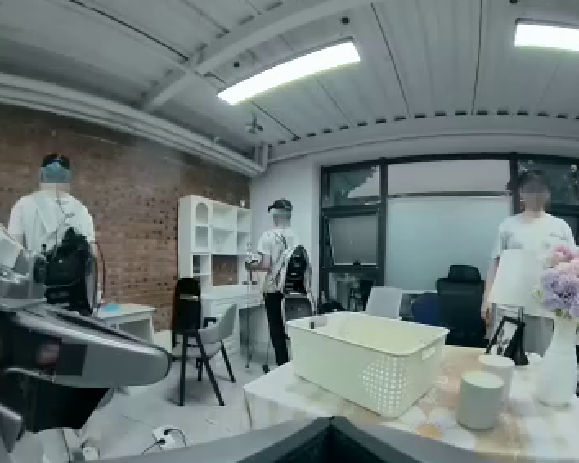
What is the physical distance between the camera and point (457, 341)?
1620 millimetres

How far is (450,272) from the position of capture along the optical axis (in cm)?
194.6

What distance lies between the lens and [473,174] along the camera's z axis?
2.642 metres

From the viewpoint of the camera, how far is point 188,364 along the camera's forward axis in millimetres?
2517

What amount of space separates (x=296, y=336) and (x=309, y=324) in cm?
11.0

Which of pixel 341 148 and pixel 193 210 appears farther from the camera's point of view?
pixel 341 148

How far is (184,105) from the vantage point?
9.208ft

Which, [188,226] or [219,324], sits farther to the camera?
[188,226]

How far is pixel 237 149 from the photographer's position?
401.2cm

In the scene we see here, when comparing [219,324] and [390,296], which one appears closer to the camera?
[219,324]

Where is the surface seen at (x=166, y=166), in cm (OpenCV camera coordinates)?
(-148.0, -82.2, 300.3)

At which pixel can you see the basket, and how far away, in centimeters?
(377, 357), 37.7 centimeters

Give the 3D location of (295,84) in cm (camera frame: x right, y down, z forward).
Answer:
(1.7, -149.7, 248.7)

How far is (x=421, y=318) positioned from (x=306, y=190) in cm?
227.8

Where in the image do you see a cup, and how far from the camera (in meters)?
(481,398), 0.273 meters

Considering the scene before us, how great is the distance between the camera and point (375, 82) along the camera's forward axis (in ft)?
7.545

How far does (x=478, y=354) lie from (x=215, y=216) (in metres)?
3.185

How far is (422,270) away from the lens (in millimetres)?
2823

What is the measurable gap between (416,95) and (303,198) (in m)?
1.915
